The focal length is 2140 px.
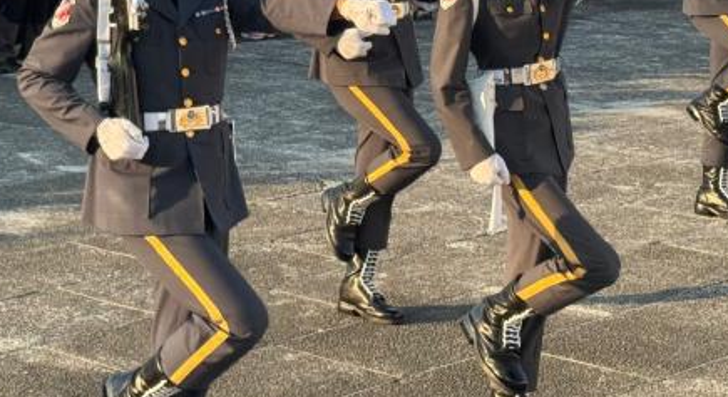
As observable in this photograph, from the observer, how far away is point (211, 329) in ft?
21.7

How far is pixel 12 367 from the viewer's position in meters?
8.70

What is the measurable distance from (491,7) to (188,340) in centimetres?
202

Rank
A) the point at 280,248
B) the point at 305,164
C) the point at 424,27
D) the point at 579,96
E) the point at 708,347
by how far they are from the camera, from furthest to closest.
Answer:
the point at 424,27 → the point at 579,96 → the point at 305,164 → the point at 280,248 → the point at 708,347

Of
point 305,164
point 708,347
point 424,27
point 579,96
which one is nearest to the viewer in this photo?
point 708,347

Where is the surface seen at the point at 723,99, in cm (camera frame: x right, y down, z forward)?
(197, -54, 1190)

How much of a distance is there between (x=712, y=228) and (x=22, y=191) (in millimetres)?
3813

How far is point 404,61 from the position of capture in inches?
385

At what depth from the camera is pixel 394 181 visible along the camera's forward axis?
9721 mm

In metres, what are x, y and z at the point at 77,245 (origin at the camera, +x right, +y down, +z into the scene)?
(-1.45, 0.24, 10.81)

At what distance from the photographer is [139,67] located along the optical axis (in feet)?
22.4

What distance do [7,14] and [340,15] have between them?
10273 mm

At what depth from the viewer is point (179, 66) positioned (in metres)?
6.85

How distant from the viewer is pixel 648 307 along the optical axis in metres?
9.83

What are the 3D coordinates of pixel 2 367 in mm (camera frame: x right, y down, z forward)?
(-1475, 691, 8701)

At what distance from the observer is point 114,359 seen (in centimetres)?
888

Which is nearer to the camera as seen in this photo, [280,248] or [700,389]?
[700,389]

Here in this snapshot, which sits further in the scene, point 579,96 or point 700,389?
point 579,96

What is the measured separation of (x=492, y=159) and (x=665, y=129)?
6.81 meters

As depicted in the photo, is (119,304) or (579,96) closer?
(119,304)

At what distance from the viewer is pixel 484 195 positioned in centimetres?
1215

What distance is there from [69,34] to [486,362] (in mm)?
1988

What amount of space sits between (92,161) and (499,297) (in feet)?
5.70
